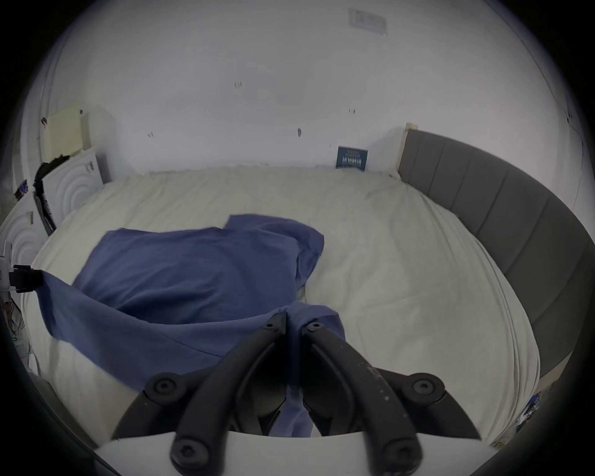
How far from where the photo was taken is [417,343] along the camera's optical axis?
19.5 cm

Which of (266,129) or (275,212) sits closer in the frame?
(275,212)

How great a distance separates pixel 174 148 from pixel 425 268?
1.325 m

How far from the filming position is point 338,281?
0.289 m

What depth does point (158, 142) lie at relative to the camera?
78.7 cm

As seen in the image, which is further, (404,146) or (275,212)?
(404,146)

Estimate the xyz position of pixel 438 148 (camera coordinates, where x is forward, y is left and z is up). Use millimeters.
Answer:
(507, -580, 370)

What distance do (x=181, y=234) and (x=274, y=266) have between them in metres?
0.242

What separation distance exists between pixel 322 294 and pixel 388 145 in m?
0.998

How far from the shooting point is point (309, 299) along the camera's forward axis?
0.262m

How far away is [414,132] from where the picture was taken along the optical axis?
667 millimetres

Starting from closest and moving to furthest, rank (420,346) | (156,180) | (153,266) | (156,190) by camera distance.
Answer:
(420,346) → (153,266) → (156,190) → (156,180)

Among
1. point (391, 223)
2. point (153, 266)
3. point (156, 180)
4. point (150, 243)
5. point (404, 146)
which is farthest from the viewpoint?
point (404, 146)

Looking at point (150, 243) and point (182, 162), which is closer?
point (150, 243)

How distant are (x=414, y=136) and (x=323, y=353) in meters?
1.014

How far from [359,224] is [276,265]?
249mm

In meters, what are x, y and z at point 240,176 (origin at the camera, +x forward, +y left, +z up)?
(0.695, 0.242, 0.265)

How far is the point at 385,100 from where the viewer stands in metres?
0.695

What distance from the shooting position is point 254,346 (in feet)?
0.228

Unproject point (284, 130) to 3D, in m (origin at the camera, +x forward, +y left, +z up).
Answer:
(0.829, 0.068, 0.581)

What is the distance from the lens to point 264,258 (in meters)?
0.293

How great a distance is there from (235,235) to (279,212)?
15.1cm

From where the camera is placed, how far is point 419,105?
0.674 metres
